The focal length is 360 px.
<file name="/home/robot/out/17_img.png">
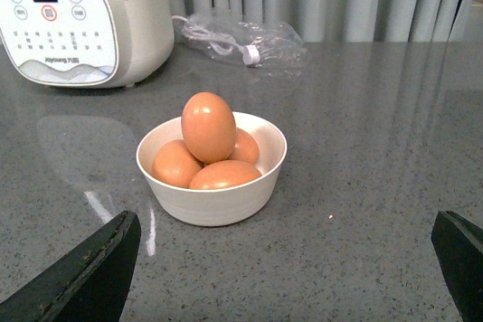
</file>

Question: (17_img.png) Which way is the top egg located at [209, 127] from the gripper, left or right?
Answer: Left.

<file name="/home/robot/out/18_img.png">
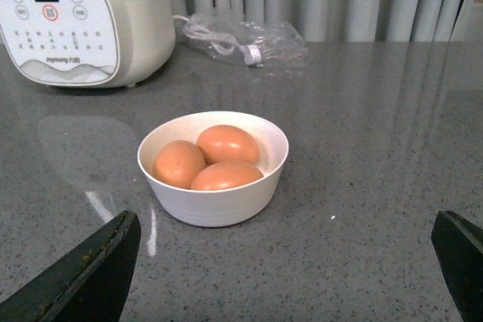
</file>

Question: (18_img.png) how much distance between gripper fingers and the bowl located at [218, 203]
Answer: 14.7 cm.

